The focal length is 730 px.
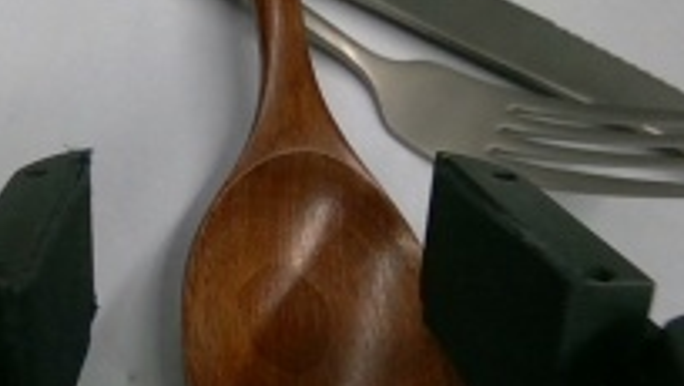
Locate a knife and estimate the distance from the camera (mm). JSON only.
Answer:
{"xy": [561, 62], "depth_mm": 161}

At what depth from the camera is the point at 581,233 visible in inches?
3.21

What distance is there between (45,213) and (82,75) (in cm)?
6.7

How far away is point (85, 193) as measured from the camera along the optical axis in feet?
0.286

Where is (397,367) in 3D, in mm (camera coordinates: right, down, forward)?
(6, 22, 97)

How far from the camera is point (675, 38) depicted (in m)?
0.183

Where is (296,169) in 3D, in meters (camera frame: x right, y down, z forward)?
(-0.007, -0.003, 0.105)

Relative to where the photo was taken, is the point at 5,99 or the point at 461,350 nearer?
the point at 461,350

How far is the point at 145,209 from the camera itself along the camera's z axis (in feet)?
0.408

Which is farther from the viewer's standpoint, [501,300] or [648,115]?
[648,115]

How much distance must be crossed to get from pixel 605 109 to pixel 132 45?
0.096m

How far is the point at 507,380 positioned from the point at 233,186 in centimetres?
4.3

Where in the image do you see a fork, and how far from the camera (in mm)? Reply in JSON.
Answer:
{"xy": [524, 112], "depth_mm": 154}

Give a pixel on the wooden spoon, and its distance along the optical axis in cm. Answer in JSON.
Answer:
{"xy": [316, 327], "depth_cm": 9.8}

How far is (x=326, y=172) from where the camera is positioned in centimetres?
10.6

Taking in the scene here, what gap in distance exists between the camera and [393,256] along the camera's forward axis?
10.3 centimetres

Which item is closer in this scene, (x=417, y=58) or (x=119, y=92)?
(x=119, y=92)

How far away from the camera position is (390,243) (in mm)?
104

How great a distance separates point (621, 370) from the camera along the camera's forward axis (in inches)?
2.91

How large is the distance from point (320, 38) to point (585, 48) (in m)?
0.057
